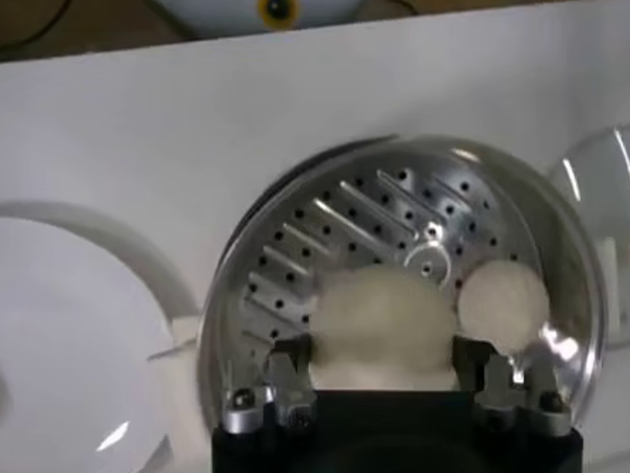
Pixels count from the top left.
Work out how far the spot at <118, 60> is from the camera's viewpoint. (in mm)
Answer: approx. 466 mm
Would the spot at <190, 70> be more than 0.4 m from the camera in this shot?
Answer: yes
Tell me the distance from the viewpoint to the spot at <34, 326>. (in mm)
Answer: approx. 488 mm
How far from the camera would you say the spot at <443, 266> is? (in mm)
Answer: approx. 376 mm
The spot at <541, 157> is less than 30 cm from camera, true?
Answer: no
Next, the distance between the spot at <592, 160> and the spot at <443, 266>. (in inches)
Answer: approx. 12.4 in
